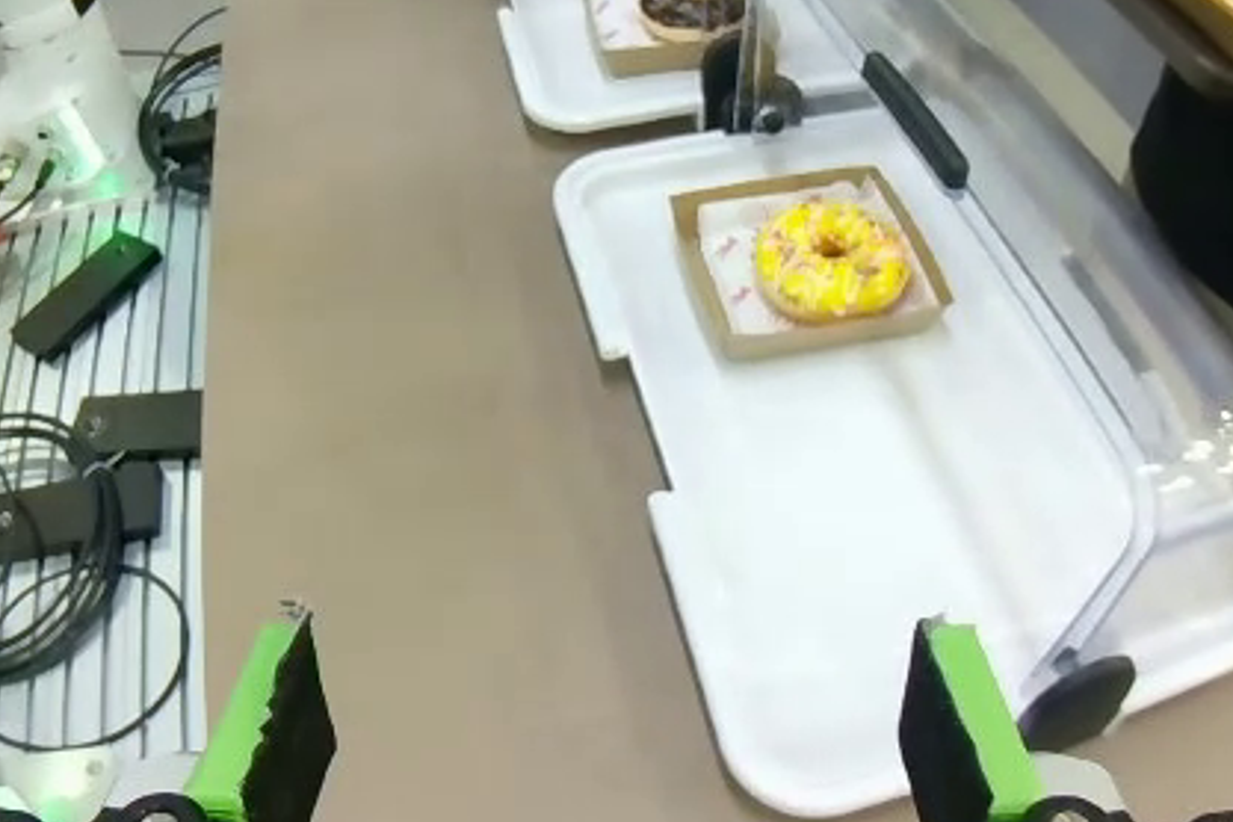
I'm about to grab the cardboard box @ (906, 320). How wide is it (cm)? roughly 15.1 centimeters
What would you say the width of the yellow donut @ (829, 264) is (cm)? roughly 9.2 centimeters
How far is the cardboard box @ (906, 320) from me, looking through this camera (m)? roughly 0.603 meters
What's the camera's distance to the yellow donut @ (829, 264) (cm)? roughly 62.1 centimeters
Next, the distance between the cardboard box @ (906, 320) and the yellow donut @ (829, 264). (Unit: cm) roughly 5.7 centimeters
